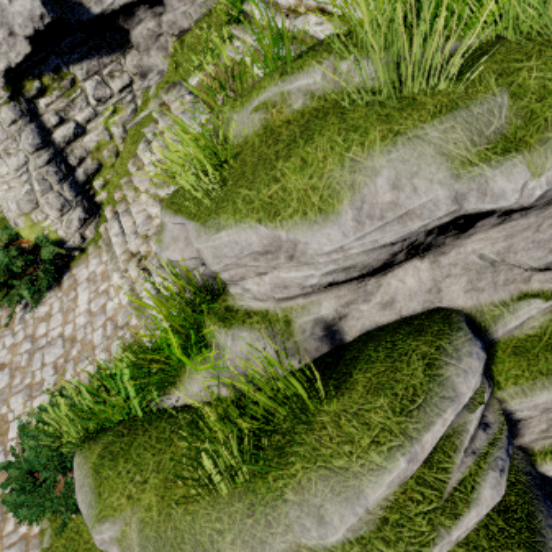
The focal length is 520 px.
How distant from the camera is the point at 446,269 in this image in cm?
419

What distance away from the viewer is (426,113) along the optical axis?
3558 millimetres

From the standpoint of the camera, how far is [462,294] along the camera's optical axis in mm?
4280

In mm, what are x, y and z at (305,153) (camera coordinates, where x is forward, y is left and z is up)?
(3743, -203, 824)

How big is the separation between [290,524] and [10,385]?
742 centimetres

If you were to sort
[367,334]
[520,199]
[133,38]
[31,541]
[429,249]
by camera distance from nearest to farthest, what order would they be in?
[520,199]
[429,249]
[367,334]
[31,541]
[133,38]

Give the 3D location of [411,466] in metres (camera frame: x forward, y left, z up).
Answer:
(3.37, -0.90, -1.27)

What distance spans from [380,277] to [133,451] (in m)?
2.51

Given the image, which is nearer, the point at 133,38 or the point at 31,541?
the point at 31,541

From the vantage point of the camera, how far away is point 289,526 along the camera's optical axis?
327cm

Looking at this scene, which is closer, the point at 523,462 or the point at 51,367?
the point at 523,462

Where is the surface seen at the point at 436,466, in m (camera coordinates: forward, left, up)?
(3.47, -1.09, -1.30)

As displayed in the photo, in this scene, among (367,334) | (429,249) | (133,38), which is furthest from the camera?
(133,38)

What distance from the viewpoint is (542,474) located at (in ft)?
14.1

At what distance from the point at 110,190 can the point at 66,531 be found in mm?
7019

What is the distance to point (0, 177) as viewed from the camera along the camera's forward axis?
10381 mm

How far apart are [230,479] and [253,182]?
215cm

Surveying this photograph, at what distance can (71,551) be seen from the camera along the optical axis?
20.6 ft

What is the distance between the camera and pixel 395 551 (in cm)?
319

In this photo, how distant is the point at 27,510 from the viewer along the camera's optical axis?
609 centimetres

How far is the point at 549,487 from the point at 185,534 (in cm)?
299

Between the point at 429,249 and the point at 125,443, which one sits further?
the point at 125,443

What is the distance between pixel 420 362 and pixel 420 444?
57cm
